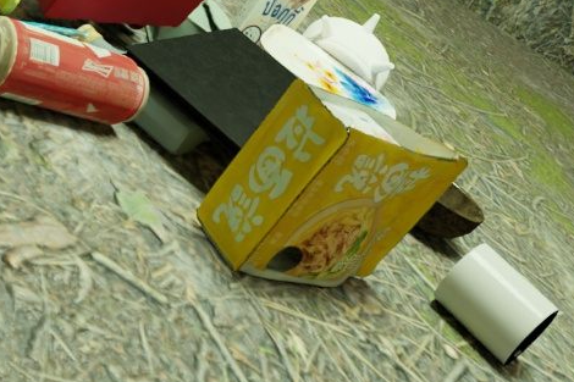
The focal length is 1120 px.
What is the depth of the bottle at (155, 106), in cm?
111.1
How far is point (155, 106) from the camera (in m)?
1.160
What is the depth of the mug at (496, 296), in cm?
116.3
